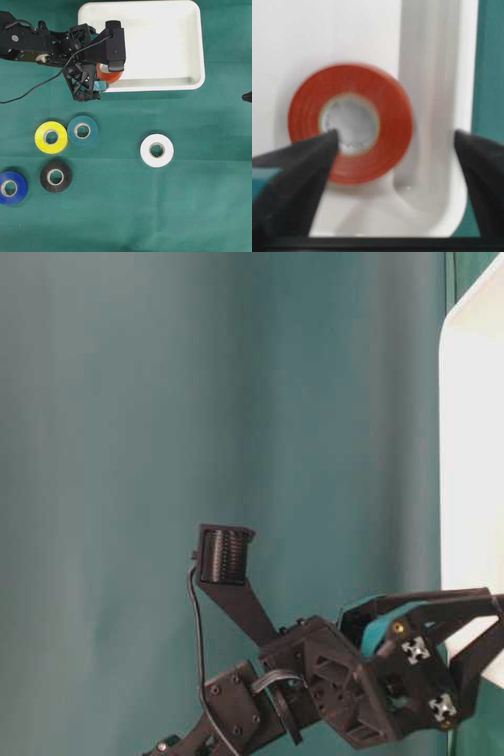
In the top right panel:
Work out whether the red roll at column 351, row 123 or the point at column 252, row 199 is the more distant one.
red roll at column 351, row 123

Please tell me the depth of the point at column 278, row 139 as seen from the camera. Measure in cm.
21.9

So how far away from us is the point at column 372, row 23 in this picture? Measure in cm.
20.4

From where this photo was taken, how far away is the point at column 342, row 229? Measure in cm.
18.5

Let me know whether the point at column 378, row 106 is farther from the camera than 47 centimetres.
No.

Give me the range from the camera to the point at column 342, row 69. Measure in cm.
19.3

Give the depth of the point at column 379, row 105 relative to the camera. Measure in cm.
19.4

